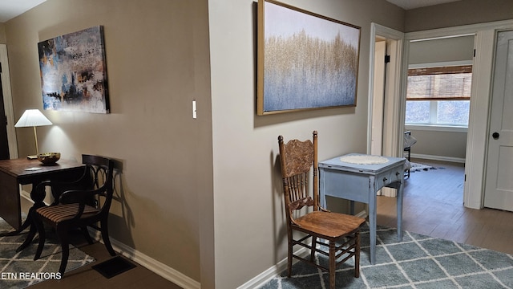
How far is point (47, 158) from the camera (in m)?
3.22
